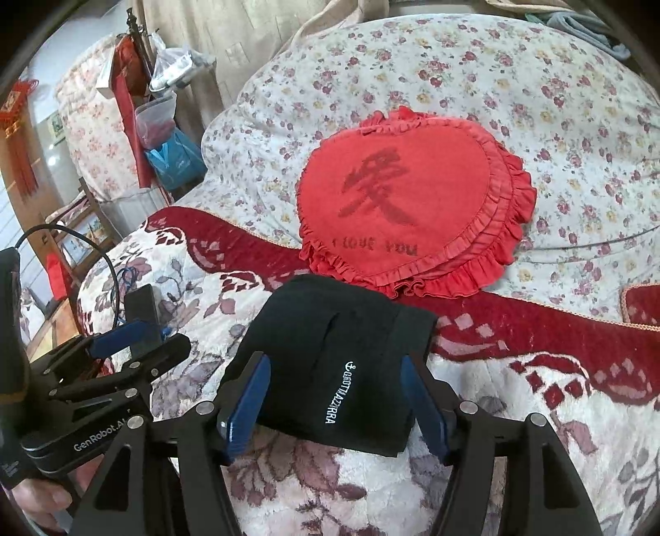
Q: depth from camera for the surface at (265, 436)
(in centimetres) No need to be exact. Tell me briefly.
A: That's 23cm.
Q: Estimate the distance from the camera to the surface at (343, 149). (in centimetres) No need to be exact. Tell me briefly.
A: It's roughly 40cm from the lens.
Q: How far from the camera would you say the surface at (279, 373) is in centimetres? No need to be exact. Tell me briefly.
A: Depth: 24cm.
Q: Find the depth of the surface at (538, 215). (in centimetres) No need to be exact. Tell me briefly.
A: 31cm or so.
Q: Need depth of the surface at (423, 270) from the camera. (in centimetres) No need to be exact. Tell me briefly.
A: I'd estimate 34cm.
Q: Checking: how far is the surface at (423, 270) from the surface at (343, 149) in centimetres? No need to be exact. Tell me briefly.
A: Just about 25cm.
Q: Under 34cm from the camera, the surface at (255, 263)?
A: no
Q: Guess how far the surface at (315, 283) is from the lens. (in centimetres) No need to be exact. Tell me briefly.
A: Roughly 30cm from the viewpoint.
